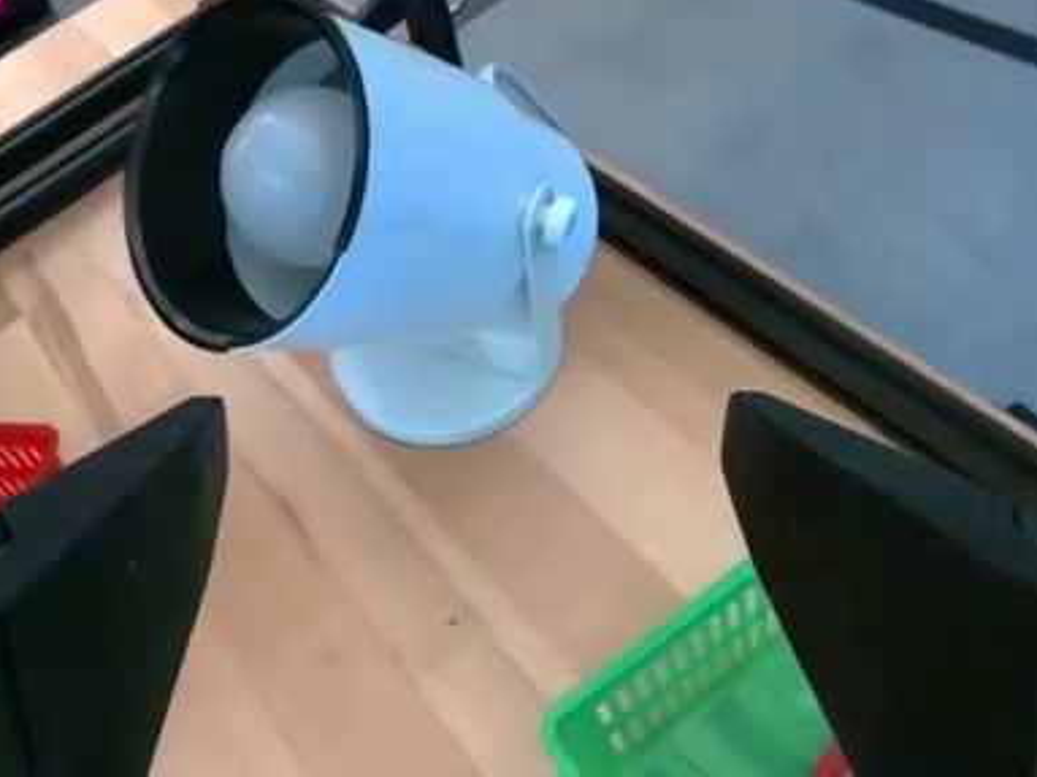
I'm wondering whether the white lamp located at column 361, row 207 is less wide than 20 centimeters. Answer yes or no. yes
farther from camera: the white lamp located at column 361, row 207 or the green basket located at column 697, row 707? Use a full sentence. Comparing the white lamp located at column 361, row 207 with the green basket located at column 697, row 707, the object at greater depth is the green basket.
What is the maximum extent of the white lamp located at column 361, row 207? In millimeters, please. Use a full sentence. The physical length of the white lamp located at column 361, row 207 comes to roughly 163 millimeters.
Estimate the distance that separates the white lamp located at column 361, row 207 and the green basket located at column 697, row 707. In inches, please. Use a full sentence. The distance separating the white lamp located at column 361, row 207 and the green basket located at column 697, row 707 is roughly 7.9 inches.
